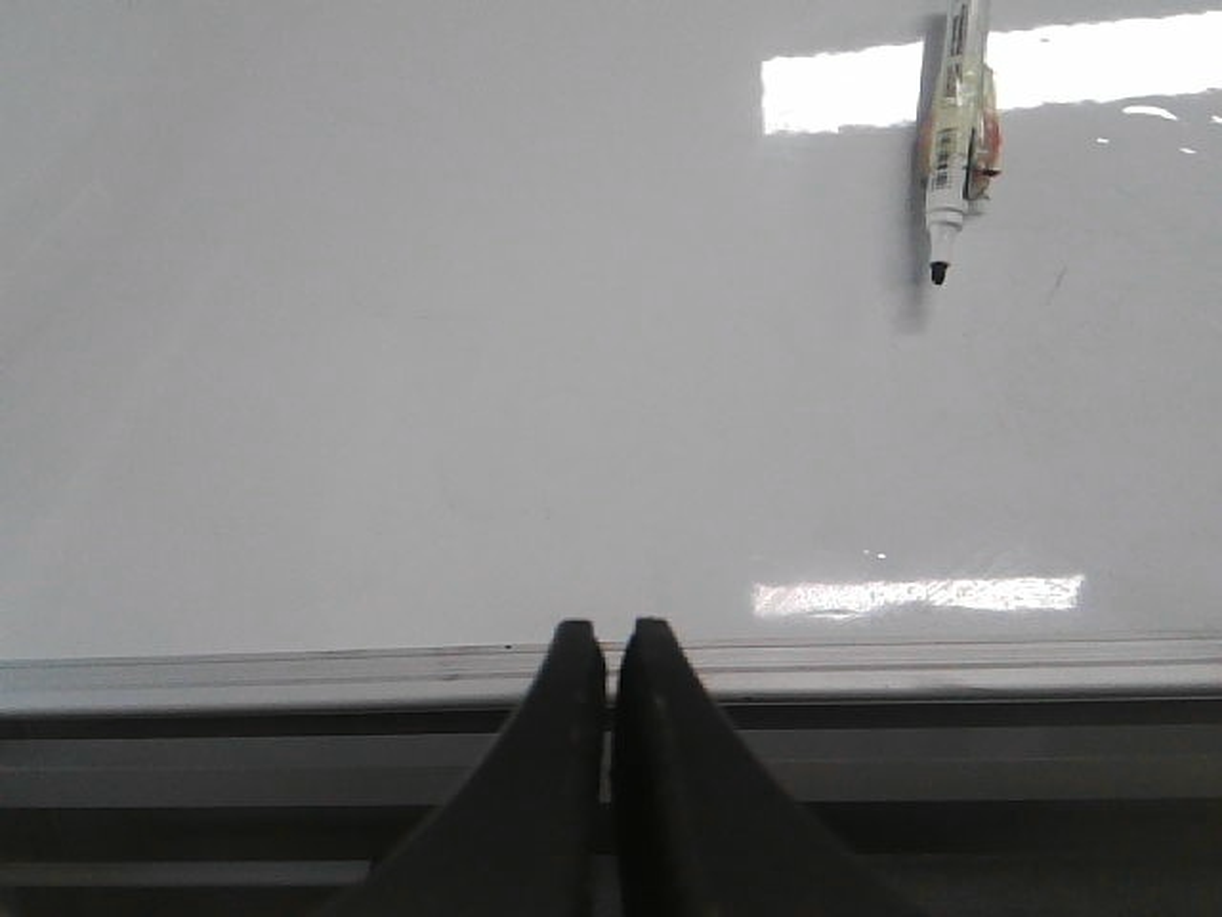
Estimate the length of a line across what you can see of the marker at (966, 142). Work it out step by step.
Actual size ~ 2.8 cm
Edges: (923, 142), (999, 142)
Size in the image = 999 - 923 = 76 px
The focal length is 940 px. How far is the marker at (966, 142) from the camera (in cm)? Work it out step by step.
Distance = focal length * actual size / size in the image = 940 * 2.8 / 76 = 34.6 cm
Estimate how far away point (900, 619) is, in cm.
32.2
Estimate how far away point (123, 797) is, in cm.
35.4
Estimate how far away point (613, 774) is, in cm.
10.9
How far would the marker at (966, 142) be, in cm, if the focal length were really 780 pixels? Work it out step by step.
Distance = focal length * actual size / size in the image = 780 * 2.8 / 76 = 28.7 cm
